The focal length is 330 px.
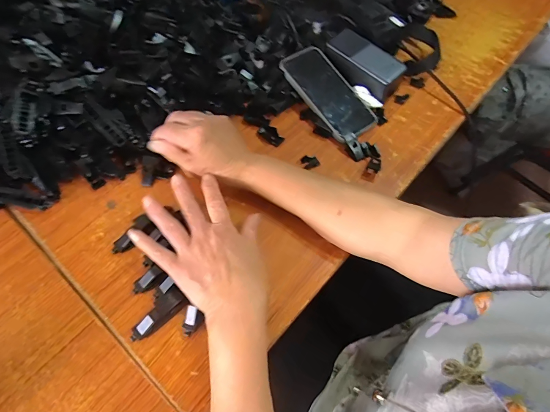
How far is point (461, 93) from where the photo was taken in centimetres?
57.3

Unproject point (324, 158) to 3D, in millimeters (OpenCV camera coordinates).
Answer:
(72, -69, 478)

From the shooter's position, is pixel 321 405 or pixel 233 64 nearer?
pixel 321 405

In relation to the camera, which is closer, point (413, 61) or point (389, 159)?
point (389, 159)

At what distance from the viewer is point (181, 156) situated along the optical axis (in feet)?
1.333

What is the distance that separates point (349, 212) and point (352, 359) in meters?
0.201

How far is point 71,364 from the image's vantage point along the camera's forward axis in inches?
13.38

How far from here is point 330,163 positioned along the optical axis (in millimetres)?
475

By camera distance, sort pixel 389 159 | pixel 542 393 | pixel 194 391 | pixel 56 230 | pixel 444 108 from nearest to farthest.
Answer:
pixel 542 393
pixel 194 391
pixel 56 230
pixel 389 159
pixel 444 108

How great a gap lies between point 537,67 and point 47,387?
1.117m

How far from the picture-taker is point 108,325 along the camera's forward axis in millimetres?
358

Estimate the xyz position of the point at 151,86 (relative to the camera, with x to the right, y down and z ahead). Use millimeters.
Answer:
(-170, -165, 457)

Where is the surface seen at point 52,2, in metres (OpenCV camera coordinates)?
(-0.296, -0.272, 0.444)

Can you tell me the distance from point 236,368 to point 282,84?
40.5cm

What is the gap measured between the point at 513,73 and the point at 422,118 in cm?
38.3

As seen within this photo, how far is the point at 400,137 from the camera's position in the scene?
512 mm

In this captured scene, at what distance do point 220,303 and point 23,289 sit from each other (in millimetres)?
239

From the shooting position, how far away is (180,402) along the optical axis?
1.063ft

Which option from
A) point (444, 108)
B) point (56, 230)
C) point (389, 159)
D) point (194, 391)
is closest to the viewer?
point (194, 391)

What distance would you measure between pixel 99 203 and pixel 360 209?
12.96 inches

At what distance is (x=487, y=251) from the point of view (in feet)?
0.906

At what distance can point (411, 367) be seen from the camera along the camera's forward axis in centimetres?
28.2

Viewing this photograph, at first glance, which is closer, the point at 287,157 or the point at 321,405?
the point at 321,405
